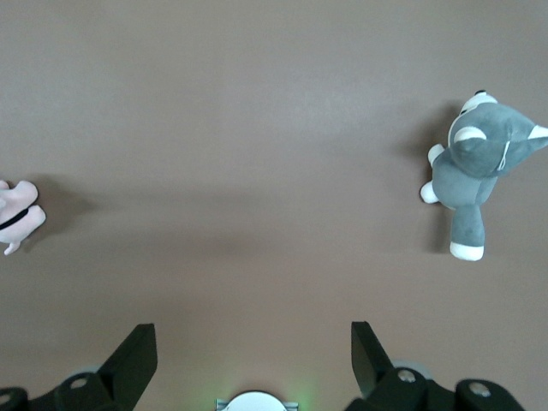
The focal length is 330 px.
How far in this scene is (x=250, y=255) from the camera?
0.667 m

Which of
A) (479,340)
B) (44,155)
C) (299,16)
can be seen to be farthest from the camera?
(479,340)

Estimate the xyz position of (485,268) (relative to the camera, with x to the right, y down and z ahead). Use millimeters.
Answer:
(427, 126, 671)

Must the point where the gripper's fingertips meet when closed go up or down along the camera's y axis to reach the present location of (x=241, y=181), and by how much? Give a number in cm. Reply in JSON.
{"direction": "up", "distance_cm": 10.8}

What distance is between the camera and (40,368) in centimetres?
71.4

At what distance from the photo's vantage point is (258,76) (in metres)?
0.603

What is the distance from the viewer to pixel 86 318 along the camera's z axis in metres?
0.692

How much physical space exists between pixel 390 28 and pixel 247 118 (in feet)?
0.986

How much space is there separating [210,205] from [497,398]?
0.591 metres

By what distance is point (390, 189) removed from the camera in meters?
0.642

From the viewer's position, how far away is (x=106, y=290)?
26.80 inches

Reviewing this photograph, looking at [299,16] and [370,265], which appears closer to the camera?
[299,16]

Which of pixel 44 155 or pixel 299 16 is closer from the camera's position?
pixel 299 16

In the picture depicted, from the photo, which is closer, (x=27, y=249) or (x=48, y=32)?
(x=48, y=32)

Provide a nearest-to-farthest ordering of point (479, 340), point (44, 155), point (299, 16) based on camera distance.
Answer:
point (299, 16)
point (44, 155)
point (479, 340)

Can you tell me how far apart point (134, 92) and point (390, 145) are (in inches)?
19.21

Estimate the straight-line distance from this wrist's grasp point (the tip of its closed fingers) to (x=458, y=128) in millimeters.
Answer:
483

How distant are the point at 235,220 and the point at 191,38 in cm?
34.3

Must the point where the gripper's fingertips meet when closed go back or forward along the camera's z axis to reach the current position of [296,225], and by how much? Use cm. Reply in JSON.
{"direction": "forward", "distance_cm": 49.1}

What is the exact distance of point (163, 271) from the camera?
0.673 metres

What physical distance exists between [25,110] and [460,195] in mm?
804

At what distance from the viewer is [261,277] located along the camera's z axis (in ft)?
2.217

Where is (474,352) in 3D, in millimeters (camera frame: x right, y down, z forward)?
(428, 313, 706)

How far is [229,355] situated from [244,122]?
48.7 cm

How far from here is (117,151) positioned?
628 millimetres

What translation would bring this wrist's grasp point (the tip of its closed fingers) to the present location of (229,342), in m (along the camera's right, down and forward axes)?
(-0.087, 0.228, 0.539)

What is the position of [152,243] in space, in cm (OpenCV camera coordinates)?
(-24.7, 7.4, 66.2)
